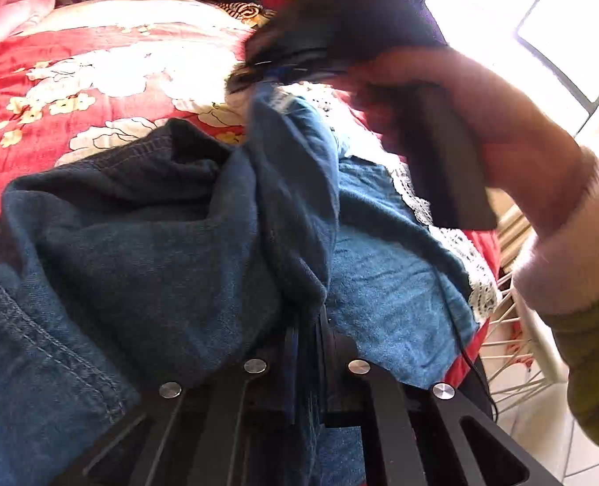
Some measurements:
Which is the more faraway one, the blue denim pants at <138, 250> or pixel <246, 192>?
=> pixel <246, 192>
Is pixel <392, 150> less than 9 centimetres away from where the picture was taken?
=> nope
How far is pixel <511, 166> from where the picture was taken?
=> 10.3 centimetres
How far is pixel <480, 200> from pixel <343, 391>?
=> 10.5 centimetres
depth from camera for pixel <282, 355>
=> 8.8 centimetres
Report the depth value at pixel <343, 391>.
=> 7.0 centimetres
